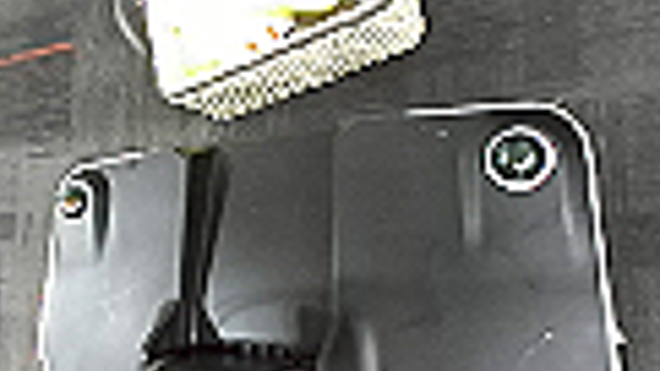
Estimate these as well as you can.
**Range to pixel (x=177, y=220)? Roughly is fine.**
about 552 millimetres

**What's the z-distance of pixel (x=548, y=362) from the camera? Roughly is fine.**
about 387 millimetres

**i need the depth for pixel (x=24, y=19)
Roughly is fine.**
about 1096 millimetres

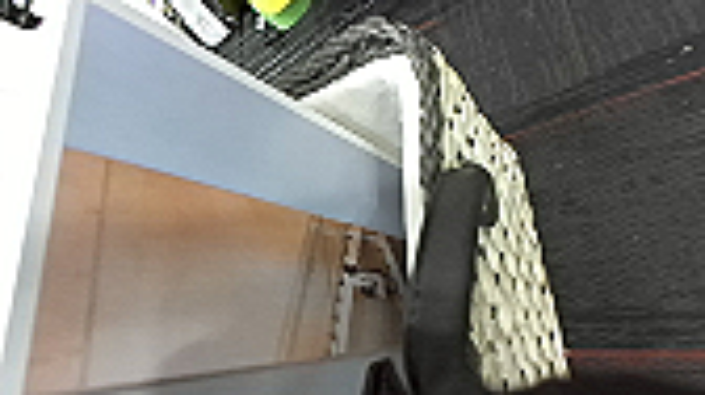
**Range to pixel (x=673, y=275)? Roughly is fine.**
about 430 millimetres

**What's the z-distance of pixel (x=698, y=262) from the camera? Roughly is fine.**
about 418 millimetres

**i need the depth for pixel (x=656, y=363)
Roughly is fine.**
about 425 millimetres

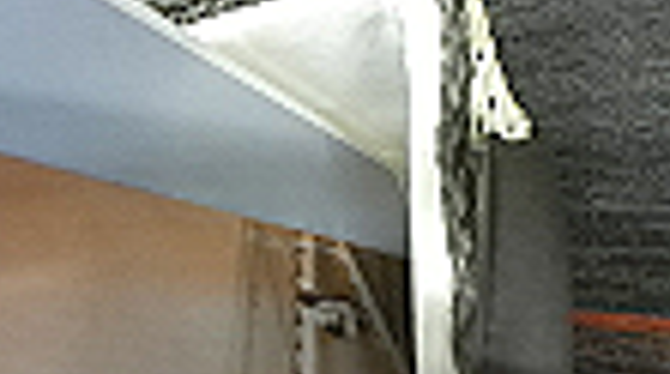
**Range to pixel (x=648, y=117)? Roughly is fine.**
about 256 millimetres

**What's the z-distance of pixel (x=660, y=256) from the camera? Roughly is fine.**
about 241 millimetres

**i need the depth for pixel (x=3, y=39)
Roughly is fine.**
about 130 millimetres

